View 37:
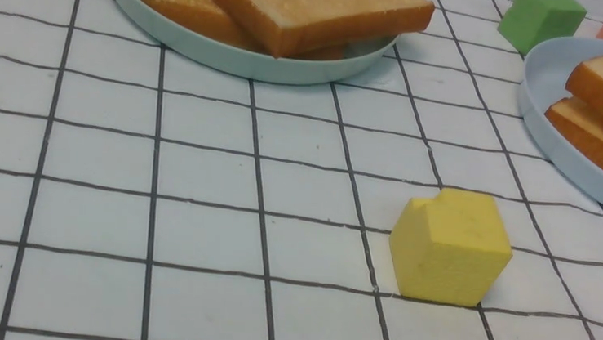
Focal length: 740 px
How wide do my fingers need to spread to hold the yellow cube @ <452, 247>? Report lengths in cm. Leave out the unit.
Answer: 5.4
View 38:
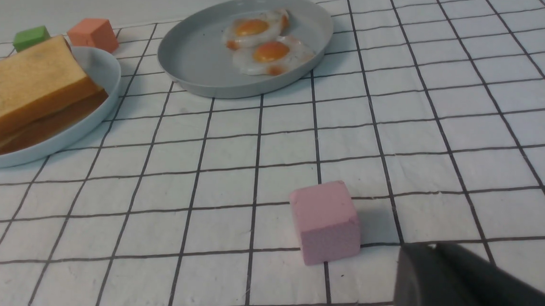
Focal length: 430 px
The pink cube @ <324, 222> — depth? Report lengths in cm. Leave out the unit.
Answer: 24.7
